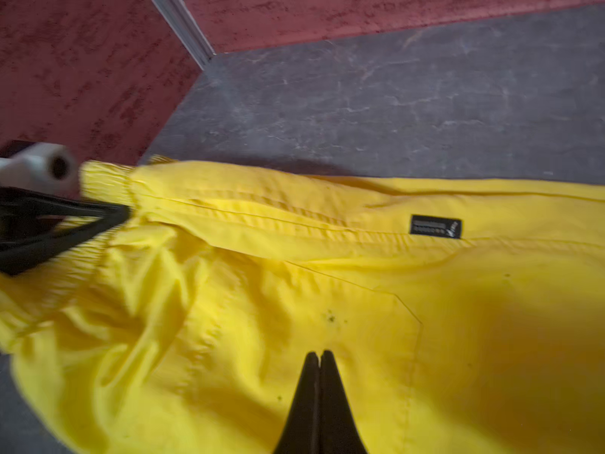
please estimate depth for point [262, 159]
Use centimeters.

Maybe 35.2cm.

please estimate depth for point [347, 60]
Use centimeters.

Maybe 37.0cm.

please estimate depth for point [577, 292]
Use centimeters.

Maybe 15.5cm.

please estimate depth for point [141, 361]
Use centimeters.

Maybe 19.1cm.

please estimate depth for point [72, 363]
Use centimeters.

Maybe 17.5cm.

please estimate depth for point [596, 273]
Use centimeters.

Maybe 15.3cm.

